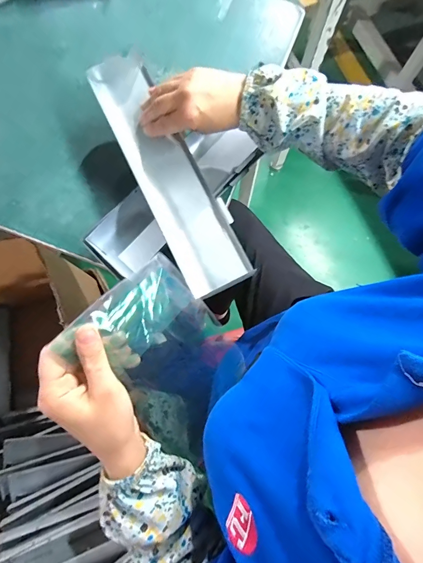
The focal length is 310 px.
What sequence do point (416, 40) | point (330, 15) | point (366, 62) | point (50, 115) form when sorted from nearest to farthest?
point (50, 115)
point (330, 15)
point (366, 62)
point (416, 40)

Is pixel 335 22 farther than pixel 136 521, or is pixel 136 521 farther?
pixel 335 22

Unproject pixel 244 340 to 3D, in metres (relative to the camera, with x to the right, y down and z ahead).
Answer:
(0.055, 0.099, 0.516)

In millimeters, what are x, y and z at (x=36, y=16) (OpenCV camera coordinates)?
(-276, -418, 487)

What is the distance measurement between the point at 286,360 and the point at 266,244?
38.0 cm

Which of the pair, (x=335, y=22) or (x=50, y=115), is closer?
(x=50, y=115)

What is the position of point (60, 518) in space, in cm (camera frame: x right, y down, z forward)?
(-36.3, 56.9, 74.3)

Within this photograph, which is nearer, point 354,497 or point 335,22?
point 354,497

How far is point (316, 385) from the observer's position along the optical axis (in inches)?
8.35

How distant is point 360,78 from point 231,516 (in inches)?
70.02

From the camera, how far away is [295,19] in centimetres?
49.4

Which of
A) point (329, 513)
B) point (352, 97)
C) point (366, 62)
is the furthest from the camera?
point (366, 62)

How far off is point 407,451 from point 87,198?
1.384ft

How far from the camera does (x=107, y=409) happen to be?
0.249 metres

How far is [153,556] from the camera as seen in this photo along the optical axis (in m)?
0.260

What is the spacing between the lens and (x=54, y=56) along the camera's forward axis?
0.478 metres

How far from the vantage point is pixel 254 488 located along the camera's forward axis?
0.205m

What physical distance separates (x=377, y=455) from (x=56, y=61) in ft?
2.056

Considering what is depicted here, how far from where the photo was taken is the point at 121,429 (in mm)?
254

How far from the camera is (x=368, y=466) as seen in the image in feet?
0.555

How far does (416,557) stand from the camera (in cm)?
13.5

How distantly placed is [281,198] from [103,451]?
1.082 metres

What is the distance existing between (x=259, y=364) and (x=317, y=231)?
1.020m
